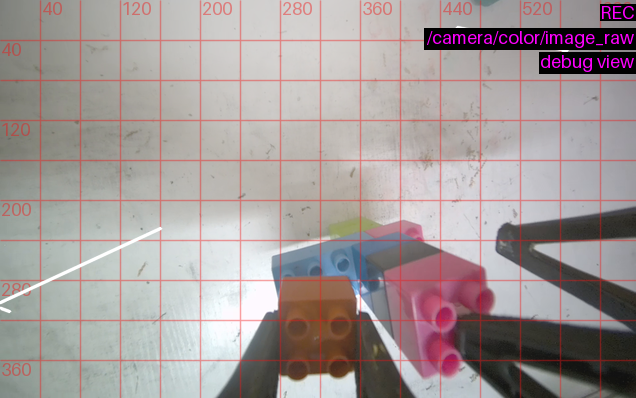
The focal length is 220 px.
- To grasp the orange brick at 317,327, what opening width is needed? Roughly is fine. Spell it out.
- three centimetres
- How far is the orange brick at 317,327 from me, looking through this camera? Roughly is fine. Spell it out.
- nine centimetres
